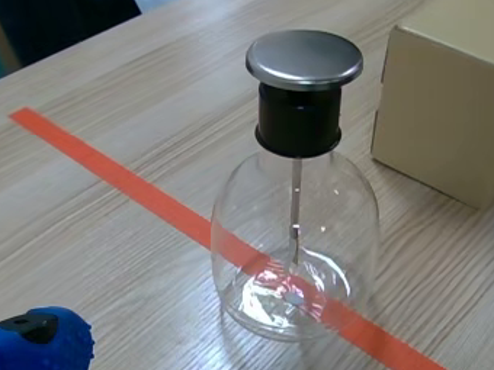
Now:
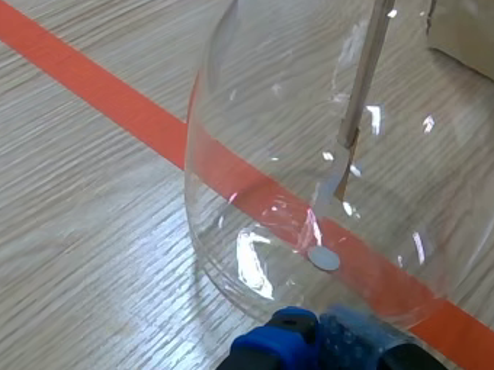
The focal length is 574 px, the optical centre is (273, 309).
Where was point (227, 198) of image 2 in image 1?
[238, 267]
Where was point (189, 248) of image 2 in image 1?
[217, 297]
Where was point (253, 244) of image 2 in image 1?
[252, 294]
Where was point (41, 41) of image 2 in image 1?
[127, 178]
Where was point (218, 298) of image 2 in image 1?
[233, 323]
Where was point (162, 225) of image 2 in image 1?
[202, 284]
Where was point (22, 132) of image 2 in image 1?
[121, 236]
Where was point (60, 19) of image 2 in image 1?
[137, 163]
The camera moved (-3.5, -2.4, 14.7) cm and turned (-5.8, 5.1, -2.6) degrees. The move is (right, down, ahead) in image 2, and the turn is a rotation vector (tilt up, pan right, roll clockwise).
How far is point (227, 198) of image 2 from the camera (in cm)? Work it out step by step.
Match in image 1: (238, 267)
Lens distortion: small
Corrected for the turn = (238, 267) rotated by (5.8, -5.1, 2.6) degrees = (189, 204)
Shift in x = 189 − 227 = -38 px
Pixels from centre = 189 − 273 = -84 px
Depth = (focal length × move right − pixels from centre × move ahead) / shift = (574 × (-3.5) − (-84) × 14.7) / (-38) = (-2009 − (-1234.8)) / (-38) = -774.2 / (-38) = 20.4 cm
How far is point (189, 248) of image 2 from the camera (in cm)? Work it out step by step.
Match in image 1: (217, 297)
Lens distortion: small
Corrected for the turn = (217, 297) rotated by (5.8, -5.1, 2.6) degrees = (166, 234)
Shift in x = 166 − 189 = -23 px
Pixels from centre = 166 − 273 = -107 px
Depth = (focal length × move right − pixels from centre × move ahead) / shift = (574 × (-3.5) − (-107) × 14.7) / (-23) = (-2009 − (-1572.9)) / (-23) = -436.1 / (-23) = 19.0 cm
